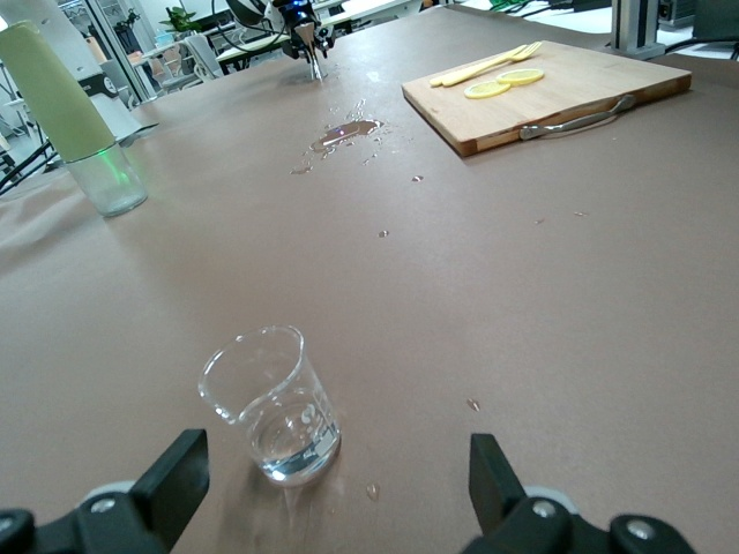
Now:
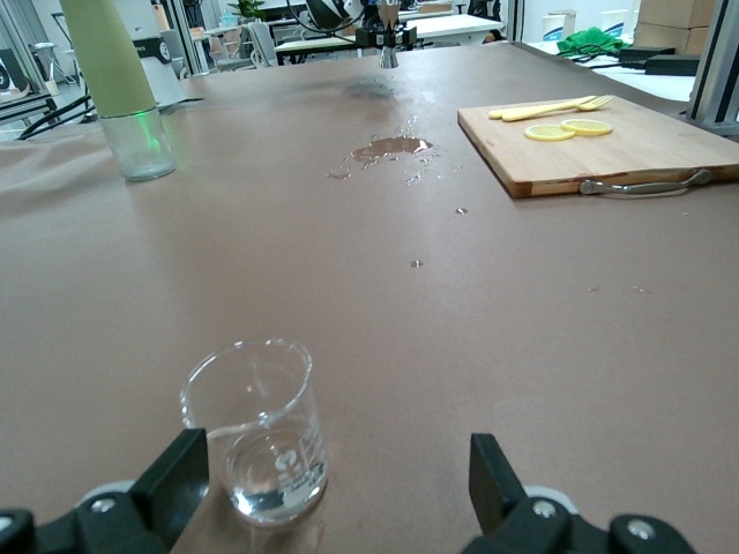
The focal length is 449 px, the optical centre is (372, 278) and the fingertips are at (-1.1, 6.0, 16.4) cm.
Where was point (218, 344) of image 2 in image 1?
[222, 341]
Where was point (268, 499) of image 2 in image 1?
[293, 463]
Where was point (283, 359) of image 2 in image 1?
[278, 337]
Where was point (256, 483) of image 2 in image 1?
[281, 451]
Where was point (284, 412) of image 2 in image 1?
[287, 385]
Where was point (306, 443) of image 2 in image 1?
[317, 409]
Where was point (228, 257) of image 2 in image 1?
[214, 266]
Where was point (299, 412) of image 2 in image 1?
[303, 384]
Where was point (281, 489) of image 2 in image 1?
[303, 453]
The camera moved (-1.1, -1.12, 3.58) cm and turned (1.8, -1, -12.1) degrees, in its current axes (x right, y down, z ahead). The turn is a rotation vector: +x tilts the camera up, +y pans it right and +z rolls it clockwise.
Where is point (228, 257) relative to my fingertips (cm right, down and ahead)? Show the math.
Match in image 1: (214, 266)
Lens distortion: small
Corrected for the turn = (214, 266) rotated by (-1.8, 1, 12.1) degrees = (227, 248)
Shift in y = 248 - 257 = -9 px, too small to triangulate
Estimated depth: about 37.5 cm
Right of the camera = (x - centre x) * depth / focal length = (228 - 372) * 37.5 / 449 = -12.0 cm
Down from the camera = (y - centre y) * depth / focal length = (257 - 278) * 37.5 / 449 = -1.8 cm
From the fingertips = (right, down, depth) - fingertips = (-12.0, -1.8, 37.5) - (-1.1, 6.0, 16.4) = (-10.9, -7.8, 21.1) cm
Is that point where the fingertips would close? no
